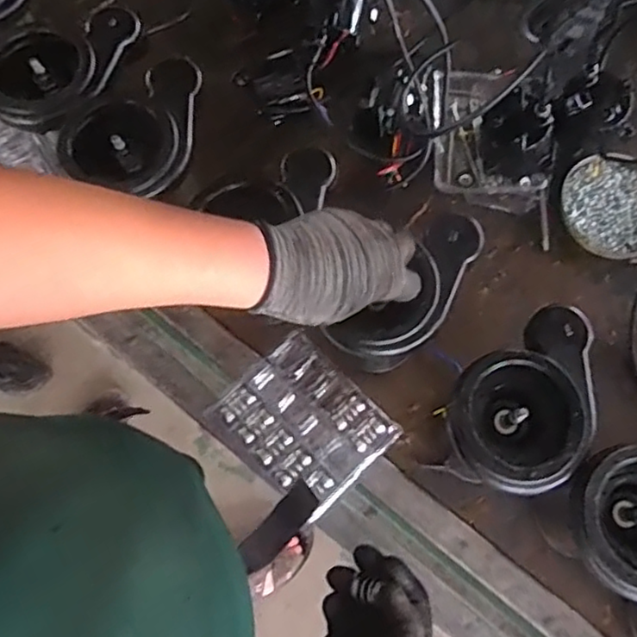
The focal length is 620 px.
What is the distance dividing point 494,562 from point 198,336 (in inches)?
16.08

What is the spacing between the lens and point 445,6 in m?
0.73

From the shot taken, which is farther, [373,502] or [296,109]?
[296,109]

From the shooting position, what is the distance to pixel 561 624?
0.63m

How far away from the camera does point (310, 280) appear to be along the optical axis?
0.47 meters

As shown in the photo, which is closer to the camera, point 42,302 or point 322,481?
point 42,302

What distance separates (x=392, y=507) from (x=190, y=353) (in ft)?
0.94

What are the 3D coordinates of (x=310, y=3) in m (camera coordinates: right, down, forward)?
(-0.011, -0.421, 0.801)

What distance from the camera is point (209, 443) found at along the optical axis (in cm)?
151.2

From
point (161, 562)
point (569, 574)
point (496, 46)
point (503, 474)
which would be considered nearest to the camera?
point (161, 562)

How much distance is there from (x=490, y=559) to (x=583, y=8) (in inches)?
21.56

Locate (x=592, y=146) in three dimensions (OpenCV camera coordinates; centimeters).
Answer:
(35.6, -22.3, 75.5)

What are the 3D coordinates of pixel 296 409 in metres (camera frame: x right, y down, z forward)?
(-0.021, 0.097, 0.699)

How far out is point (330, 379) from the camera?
0.71m

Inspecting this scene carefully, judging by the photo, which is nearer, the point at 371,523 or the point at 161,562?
the point at 161,562

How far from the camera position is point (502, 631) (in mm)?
636

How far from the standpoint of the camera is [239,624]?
422 mm

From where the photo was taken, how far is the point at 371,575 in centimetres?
53.3

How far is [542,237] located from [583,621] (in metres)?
0.43

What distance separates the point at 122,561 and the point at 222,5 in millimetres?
738

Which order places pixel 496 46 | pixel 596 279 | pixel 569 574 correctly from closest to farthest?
pixel 569 574, pixel 596 279, pixel 496 46

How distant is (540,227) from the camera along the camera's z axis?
2.474ft

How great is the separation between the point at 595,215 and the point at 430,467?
0.38 m
